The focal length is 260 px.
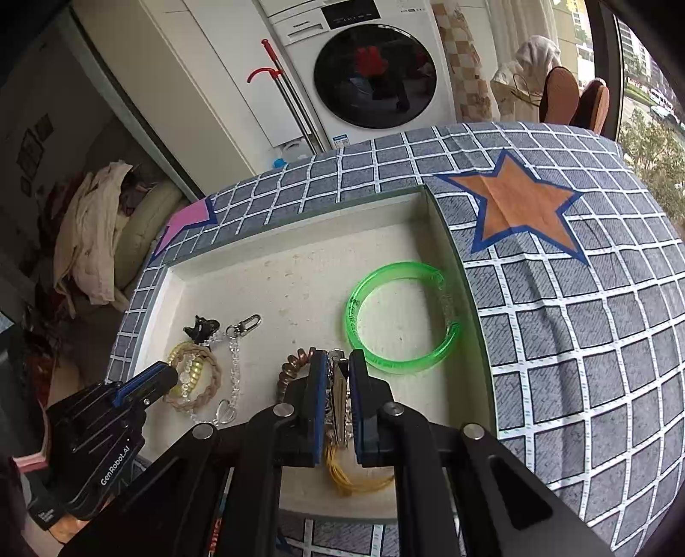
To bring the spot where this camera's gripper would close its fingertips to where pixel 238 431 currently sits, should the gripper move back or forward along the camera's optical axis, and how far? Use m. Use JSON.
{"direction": "back", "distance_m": 0.058}

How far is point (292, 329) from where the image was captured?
191 mm

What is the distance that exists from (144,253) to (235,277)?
80.9cm

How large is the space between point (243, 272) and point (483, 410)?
0.752 ft

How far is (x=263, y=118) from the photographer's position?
0.967m

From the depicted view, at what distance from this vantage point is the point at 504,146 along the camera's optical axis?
8.73 inches

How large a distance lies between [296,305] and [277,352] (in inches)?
1.56

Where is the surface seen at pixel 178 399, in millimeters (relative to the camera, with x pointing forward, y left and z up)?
(178, 130, -88)

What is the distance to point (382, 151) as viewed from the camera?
0.285 m

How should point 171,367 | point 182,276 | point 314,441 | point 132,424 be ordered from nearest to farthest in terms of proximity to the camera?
point 314,441
point 132,424
point 171,367
point 182,276

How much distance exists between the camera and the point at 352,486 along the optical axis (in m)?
0.118

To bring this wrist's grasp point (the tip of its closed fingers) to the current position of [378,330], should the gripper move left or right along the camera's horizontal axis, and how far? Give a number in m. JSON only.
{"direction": "right", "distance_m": 0.027}

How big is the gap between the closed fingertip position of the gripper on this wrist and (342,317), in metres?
0.057

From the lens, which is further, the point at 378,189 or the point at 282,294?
the point at 378,189

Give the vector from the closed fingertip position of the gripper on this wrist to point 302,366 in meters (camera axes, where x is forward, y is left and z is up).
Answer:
(0.032, 0.022, -0.010)

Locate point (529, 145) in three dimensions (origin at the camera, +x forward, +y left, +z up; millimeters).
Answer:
(211, -231, 174)

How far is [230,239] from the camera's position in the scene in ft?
0.782

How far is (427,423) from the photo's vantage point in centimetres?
6.8

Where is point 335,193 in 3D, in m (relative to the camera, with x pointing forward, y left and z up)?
(0.268, 0.000, 0.106)

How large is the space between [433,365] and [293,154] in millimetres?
1238

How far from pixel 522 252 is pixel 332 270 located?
15.0 cm

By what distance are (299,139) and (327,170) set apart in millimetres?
974

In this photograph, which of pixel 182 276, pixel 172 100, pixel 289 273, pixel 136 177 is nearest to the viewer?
pixel 289 273

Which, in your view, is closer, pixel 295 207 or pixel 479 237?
pixel 479 237

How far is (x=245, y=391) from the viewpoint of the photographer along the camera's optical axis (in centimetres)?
17.6

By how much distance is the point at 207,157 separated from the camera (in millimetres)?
823

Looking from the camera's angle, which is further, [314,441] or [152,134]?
[152,134]
